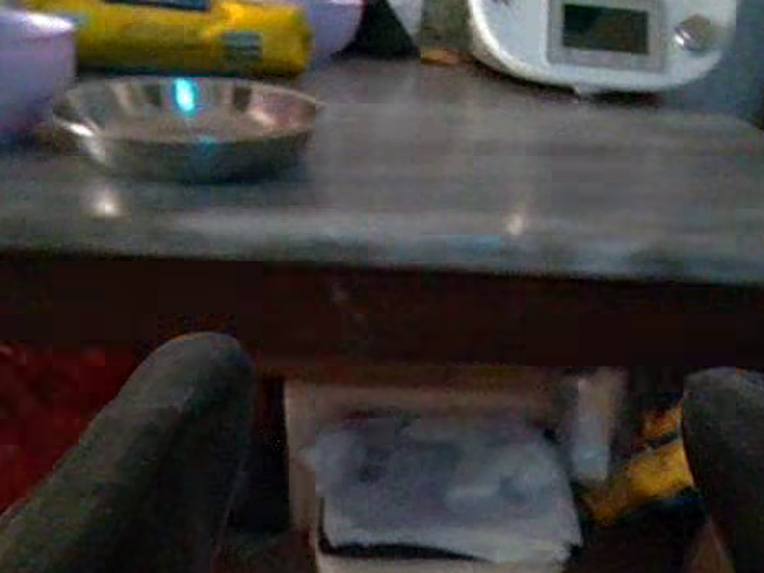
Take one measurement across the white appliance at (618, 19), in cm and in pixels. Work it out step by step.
Physical span: about 27.2 cm
Edges: (472, 19), (735, 19)
Span in pixels = 735 - 472 = 263 px
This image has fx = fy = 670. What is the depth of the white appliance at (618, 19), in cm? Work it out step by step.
Distance = focal length * physical span / span in pixels = 670 * 27.2 / 263 = 69.3 cm
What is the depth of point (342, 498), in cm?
78.9
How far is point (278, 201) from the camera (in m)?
0.359
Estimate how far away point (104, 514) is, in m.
0.060
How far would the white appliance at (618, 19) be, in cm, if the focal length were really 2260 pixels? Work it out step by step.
Distance = focal length * physical span / span in pixels = 2260 * 27.2 / 263 = 233.7 cm
